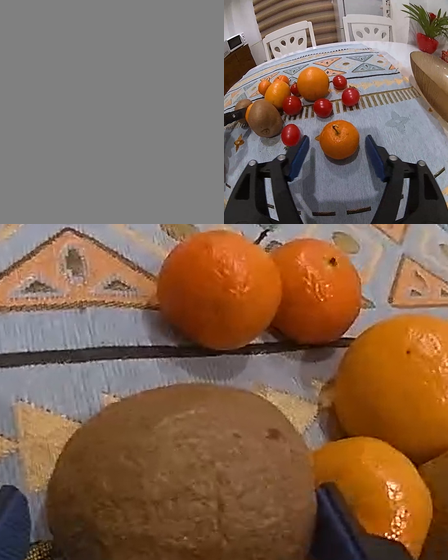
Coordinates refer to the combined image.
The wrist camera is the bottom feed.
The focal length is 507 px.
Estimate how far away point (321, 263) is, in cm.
18.4
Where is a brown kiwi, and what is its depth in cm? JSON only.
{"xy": [182, 499], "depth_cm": 9.6}
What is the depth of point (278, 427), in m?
0.108
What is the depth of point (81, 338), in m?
0.166
